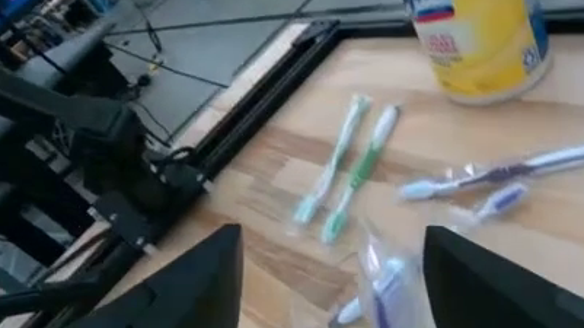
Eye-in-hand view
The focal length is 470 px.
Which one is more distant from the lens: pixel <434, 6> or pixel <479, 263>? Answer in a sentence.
That's pixel <434, 6>.

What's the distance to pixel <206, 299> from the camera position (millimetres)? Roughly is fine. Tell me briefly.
Close to 75 mm.

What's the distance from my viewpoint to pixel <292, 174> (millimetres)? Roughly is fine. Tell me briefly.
Depth: 548 mm.

